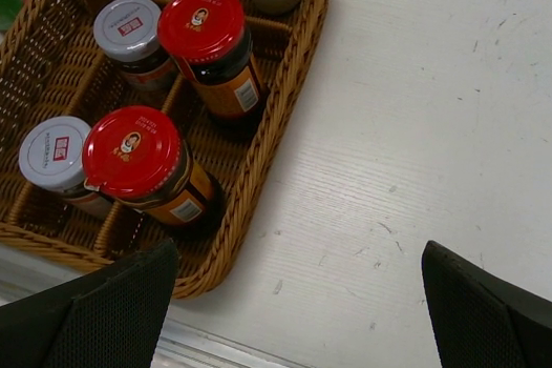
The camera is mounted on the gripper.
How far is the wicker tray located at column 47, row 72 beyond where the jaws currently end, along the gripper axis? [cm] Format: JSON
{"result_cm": 31.1}
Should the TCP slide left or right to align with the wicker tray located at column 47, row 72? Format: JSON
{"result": "left"}
